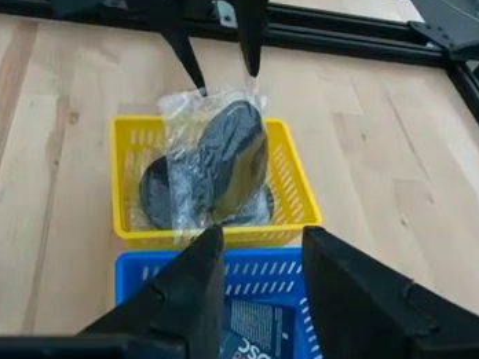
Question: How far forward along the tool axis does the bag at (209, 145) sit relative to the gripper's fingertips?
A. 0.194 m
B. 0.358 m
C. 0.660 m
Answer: A. 0.194 m

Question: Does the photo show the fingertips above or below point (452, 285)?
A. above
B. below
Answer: A. above

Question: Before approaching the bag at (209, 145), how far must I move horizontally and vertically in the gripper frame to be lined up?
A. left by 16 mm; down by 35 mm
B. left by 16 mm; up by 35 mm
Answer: A. left by 16 mm; down by 35 mm

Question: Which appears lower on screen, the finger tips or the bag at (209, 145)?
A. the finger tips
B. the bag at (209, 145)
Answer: A. the finger tips

